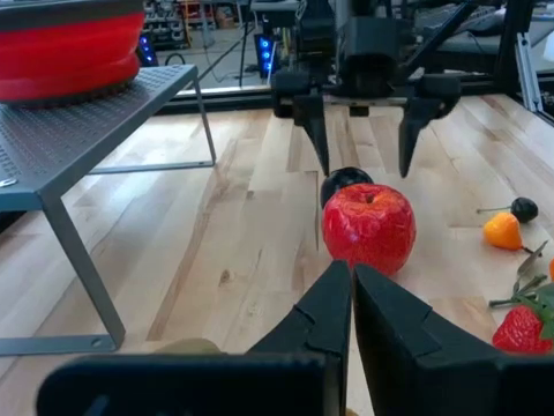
1. What distance is point (301, 259) from the camera at (cm)? No need to be exact. Don't use digits.
thirty-seven centimetres
2. So how far away from us is point (352, 214) in this picture (cm)? No need to be exact. Don't use digits.
twenty-nine centimetres
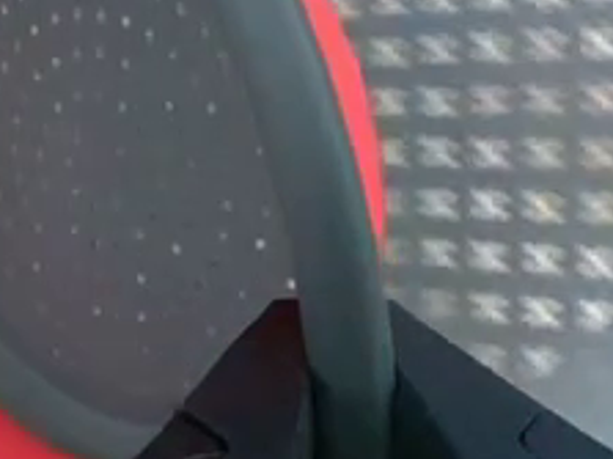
3. What distance is point (287, 103) from the camera at (cm)? No need to be exact. Don't use digits.
nine centimetres
4. So how far away from us is point (314, 218) in this picture (cm)? No need to be exact. Don't use digits.
nine centimetres
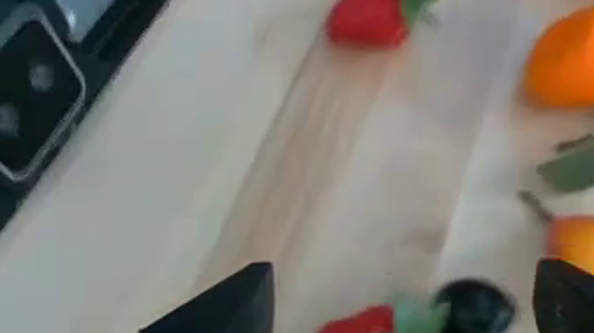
5. What distance is point (570, 192) from the camera at (cm)? No need to be exact. Don't use digits.
twenty-one centimetres
6. So how far away from us is point (520, 99) in this picture (cm)? No need to be exact. Don't use digits.
twenty-three centimetres
